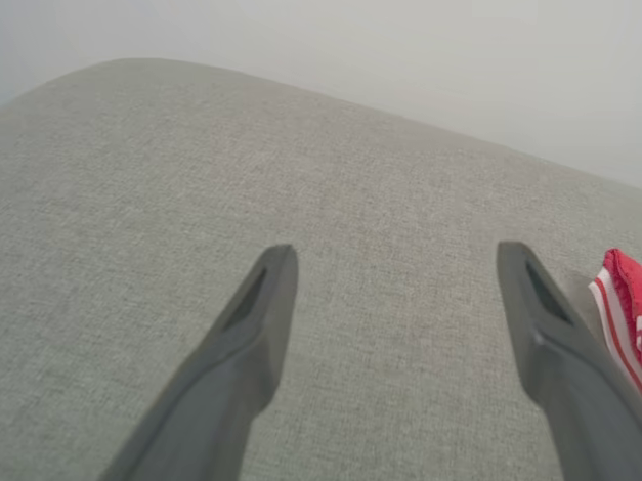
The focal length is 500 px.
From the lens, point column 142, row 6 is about 0.609 m away.
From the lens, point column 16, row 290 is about 0.248 m away.
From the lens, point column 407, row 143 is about 0.398 m away.
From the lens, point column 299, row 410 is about 0.218 m away.
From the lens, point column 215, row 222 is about 0.295 m away.
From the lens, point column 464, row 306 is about 0.262 m away.
